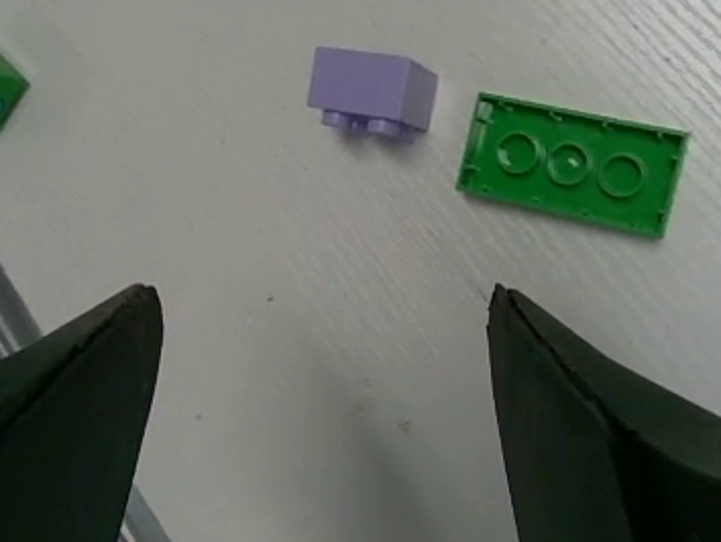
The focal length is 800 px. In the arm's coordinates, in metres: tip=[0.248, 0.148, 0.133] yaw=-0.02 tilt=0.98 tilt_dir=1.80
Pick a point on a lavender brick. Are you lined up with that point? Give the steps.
Lavender brick: pixel (373, 92)
Where the gripper would land, going straight down: (466, 286)
Error right in the image: about -0.020 m
Error up in the image: about 0.060 m
Image right, in the arm's axes = (cos(yaw), sin(yaw)) = (cos(-0.02), sin(-0.02)) = (1.000, -0.020)
Image up, in the arm's axes = (-sin(yaw), cos(yaw)) = (0.020, 1.000)
Move = error right * image right + error up * image up = -0.020 * (1.000, -0.020) + 0.060 * (0.020, 1.000) = (-0.019, 0.060) m
New position = tip + move = (0.248, 0.148) + (-0.019, 0.060) = (0.229, 0.208) m
Distance to move = sqrt((-0.019)^2 + 0.060^2) = 0.063 m
Lined up (within 0.02 m)? 0.063 >= 0.02, so no
